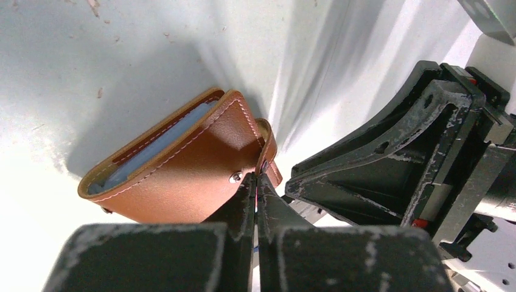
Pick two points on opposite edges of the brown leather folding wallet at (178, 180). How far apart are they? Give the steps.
True size ≈ 8.4 cm
Endpoints: (126, 216), (266, 121)
Size in pixels = sqrt((266 - 126)^2 + (216 - 121)^2) = 169 px
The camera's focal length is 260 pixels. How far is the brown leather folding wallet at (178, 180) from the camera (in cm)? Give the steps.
Depth = focal length * true size / size in pixels = 260 * 8.4 / 169 = 12.9 cm
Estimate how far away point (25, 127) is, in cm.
8.4
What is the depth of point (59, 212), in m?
0.112
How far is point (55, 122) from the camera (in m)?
0.089
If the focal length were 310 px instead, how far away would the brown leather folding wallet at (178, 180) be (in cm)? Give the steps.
Depth = focal length * true size / size in pixels = 310 * 8.4 / 169 = 15.4 cm
